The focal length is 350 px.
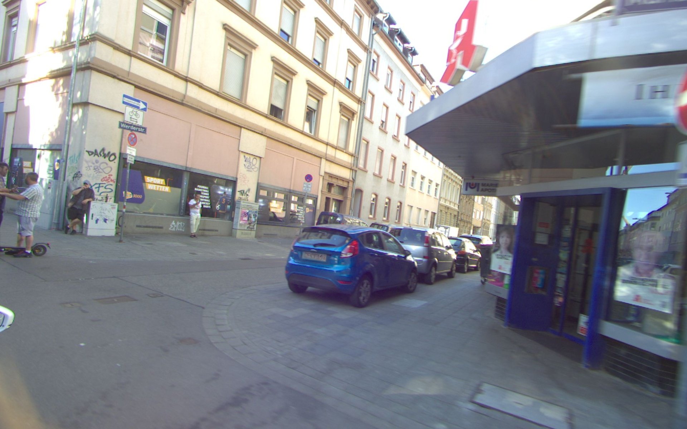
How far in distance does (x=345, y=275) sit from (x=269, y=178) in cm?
1270

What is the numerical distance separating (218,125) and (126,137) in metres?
5.33

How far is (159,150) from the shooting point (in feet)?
42.3

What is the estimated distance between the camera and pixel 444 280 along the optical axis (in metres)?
11.7

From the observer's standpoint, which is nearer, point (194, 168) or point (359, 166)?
point (194, 168)

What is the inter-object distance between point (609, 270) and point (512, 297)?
168 cm

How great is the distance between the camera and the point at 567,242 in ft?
19.7

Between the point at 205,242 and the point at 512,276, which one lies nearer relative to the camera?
the point at 512,276

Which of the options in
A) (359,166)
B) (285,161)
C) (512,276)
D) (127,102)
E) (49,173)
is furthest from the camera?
(359,166)

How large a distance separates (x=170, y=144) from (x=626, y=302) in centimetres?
1393

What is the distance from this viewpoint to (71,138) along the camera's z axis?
11.4m

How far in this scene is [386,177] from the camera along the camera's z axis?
29.6 meters

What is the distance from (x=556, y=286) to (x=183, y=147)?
13092 mm

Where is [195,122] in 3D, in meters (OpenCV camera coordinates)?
(-5.93, -3.86, 13.98)

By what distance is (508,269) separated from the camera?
20.6 feet

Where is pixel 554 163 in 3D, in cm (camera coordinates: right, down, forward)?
(399, -110, 672)

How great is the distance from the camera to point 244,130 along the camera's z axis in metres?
16.1

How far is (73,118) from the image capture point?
1140 centimetres

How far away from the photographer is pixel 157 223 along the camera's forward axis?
13141 mm

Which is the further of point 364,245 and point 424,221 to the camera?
point 424,221

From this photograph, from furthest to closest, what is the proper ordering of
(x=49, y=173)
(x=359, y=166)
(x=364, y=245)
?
1. (x=359, y=166)
2. (x=49, y=173)
3. (x=364, y=245)

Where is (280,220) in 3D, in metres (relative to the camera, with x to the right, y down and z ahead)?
(-3.58, -0.18, 19.58)

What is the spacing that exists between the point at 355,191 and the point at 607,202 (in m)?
22.6
